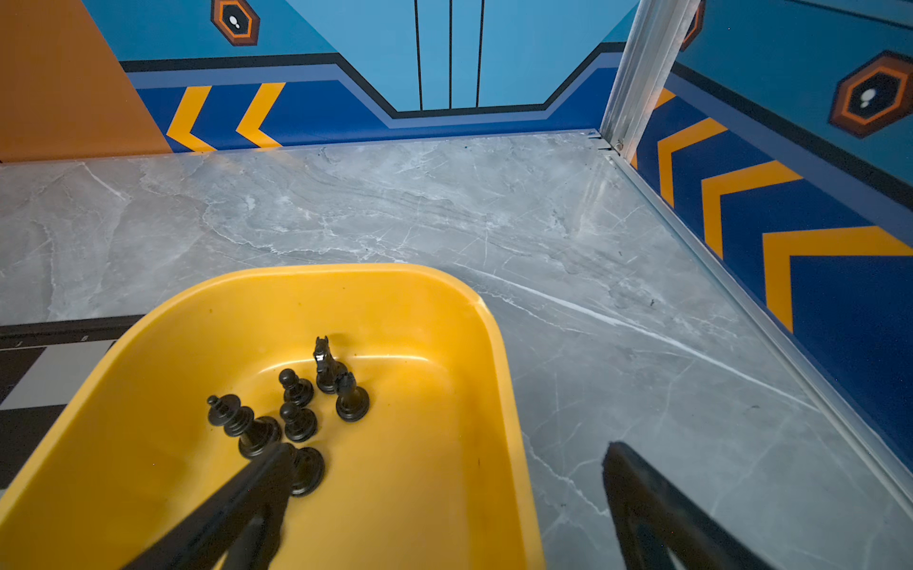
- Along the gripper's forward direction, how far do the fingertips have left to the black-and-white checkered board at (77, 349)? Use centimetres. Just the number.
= 8.5
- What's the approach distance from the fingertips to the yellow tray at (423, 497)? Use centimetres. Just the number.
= 2.9
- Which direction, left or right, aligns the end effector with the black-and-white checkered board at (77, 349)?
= left
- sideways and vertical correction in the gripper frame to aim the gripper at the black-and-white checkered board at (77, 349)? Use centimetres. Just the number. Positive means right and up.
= -20.7, -2.9
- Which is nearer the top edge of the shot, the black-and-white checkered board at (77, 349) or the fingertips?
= the black-and-white checkered board at (77, 349)
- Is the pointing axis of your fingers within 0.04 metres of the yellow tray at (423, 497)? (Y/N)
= N
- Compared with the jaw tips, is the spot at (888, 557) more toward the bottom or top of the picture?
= bottom
